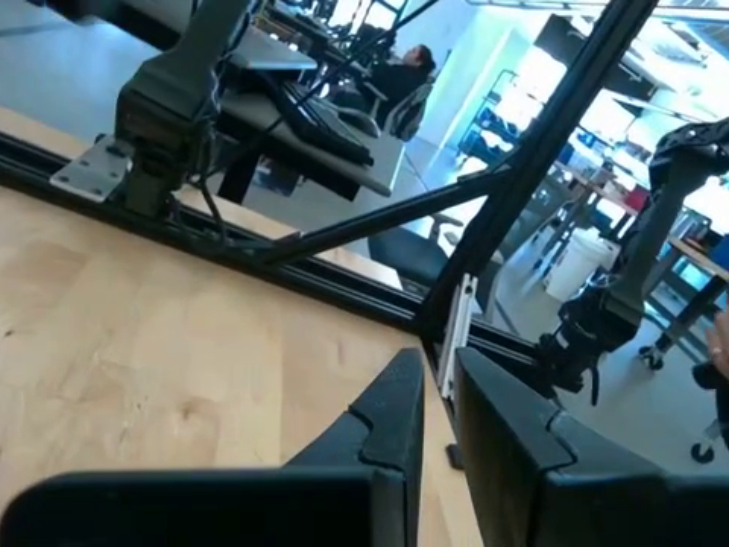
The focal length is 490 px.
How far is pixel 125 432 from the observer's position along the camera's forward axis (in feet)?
1.067

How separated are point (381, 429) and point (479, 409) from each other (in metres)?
0.023

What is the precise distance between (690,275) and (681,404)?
0.982 meters

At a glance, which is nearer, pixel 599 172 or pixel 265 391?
pixel 265 391

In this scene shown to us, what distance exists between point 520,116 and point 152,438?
5091 mm

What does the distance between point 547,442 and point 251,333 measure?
43.3cm

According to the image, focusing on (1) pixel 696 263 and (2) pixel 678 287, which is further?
(2) pixel 678 287

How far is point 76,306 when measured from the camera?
1.310ft

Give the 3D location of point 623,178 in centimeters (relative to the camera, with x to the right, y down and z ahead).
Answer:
(219.0, -80.3, 404.0)

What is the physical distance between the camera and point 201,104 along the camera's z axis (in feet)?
1.571

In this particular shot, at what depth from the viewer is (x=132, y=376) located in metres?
0.366

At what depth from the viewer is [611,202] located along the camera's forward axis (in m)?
3.986

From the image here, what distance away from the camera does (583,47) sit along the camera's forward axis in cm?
49.2

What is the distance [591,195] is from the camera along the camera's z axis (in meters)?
4.066

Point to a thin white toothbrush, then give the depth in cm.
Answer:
(457, 310), 58.0 cm

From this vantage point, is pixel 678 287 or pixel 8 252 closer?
pixel 8 252

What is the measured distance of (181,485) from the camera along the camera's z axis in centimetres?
3.6

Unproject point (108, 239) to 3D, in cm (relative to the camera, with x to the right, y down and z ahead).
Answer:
(-25.0, -3.3, 49.4)
